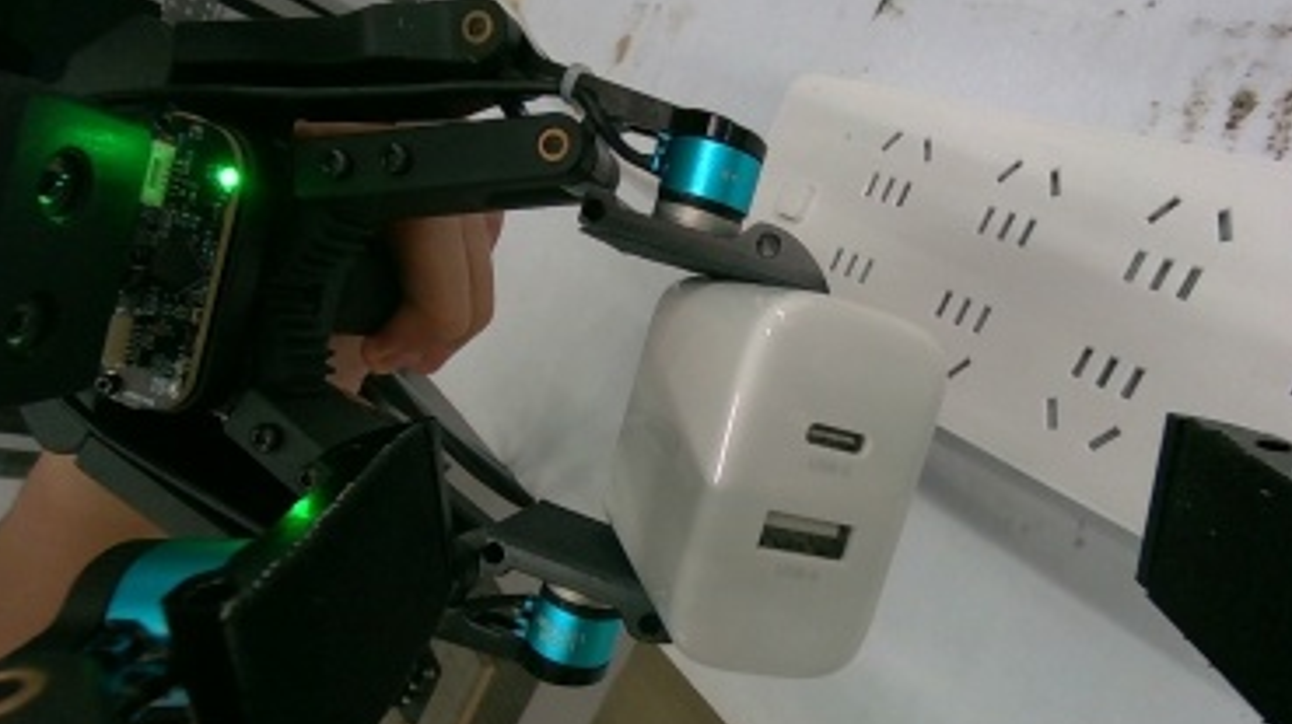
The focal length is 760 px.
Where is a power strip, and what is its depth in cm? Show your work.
Location: (1108, 281)
Edge pixels: (1080, 501), (1148, 140)
Span in the image = sqrt((1148 - 1080)**2 + (501 - 140)**2) = 367 px
Physical span ~ 8.9 cm
Depth = focal length * physical span / span in the image = 760 * 8.9 / 367 = 18.4 cm
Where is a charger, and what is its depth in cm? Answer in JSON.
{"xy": [768, 470], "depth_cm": 7.8}
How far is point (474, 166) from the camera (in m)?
0.098
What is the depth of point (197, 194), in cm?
9.8
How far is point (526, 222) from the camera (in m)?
0.431
